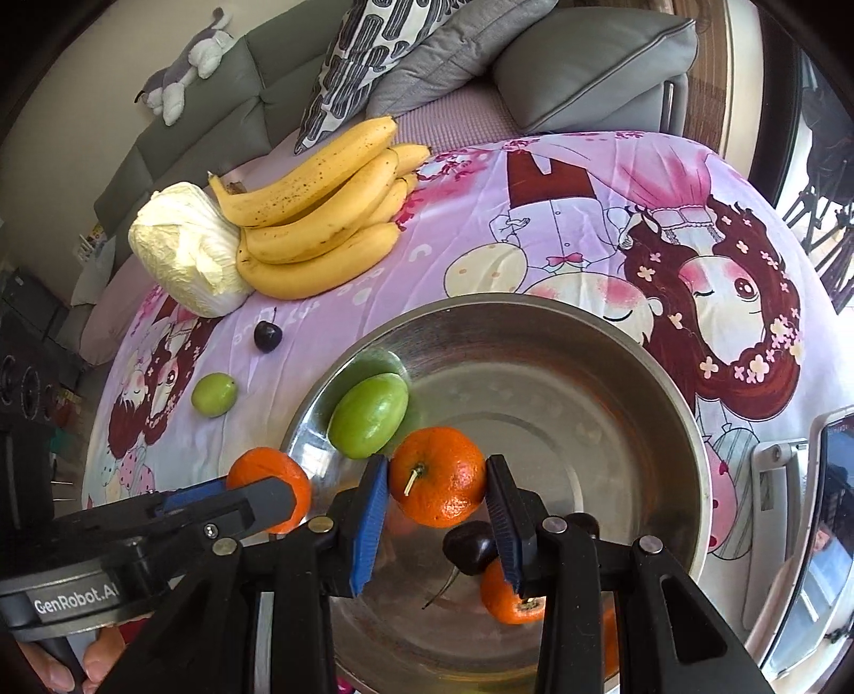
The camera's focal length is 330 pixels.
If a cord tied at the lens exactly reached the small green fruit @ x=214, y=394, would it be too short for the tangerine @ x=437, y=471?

no

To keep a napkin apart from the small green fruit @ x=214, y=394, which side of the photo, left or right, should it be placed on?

right

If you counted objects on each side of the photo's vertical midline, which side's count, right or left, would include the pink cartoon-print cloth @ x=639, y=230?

right

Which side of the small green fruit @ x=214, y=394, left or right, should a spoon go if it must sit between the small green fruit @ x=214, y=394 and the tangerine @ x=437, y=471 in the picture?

right

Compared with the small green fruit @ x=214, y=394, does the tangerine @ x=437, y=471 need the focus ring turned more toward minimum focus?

yes

